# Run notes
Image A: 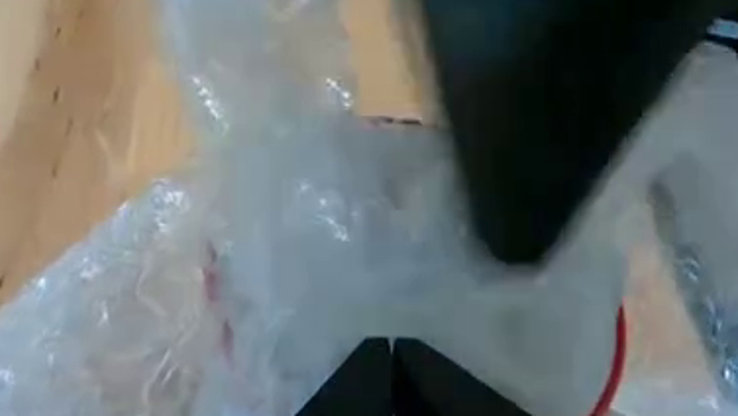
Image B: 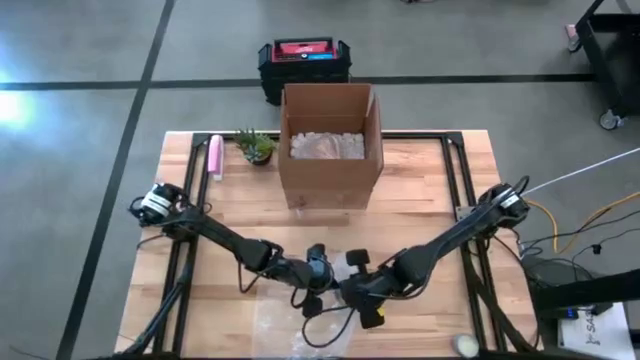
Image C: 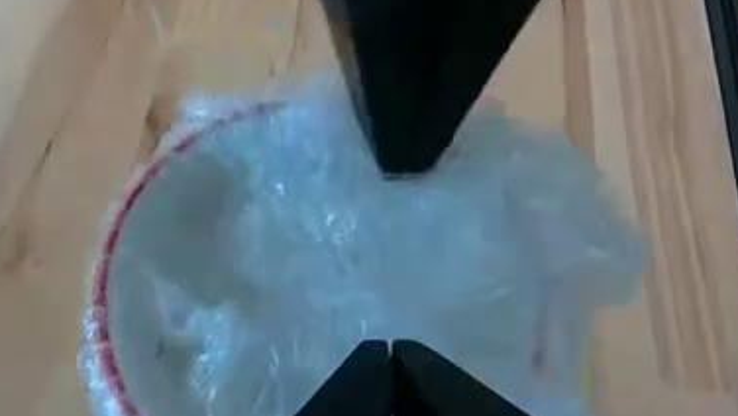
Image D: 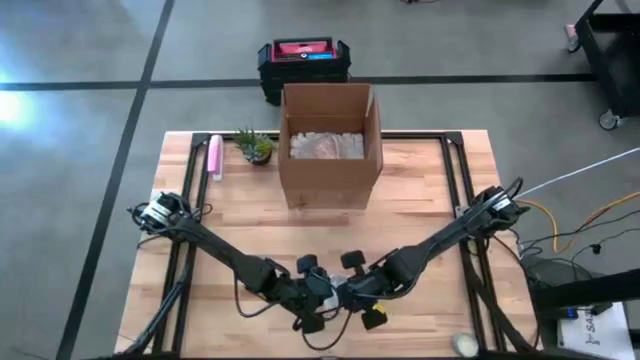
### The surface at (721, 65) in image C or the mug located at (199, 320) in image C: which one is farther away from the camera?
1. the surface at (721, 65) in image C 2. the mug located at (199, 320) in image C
1

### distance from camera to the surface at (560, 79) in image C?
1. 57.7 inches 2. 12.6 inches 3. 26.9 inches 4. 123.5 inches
2

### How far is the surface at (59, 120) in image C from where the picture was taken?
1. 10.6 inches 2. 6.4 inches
1

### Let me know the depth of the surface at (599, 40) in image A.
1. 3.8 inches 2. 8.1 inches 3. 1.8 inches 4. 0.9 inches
1

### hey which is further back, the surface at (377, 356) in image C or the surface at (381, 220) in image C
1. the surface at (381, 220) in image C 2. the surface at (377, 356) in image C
1

